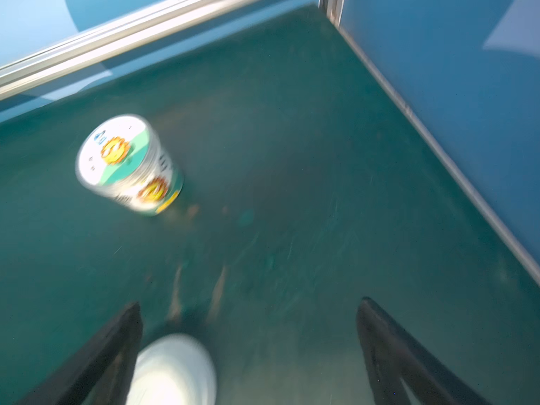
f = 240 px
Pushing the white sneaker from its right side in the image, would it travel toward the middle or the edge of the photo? the edge
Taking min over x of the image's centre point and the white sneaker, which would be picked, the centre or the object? the object
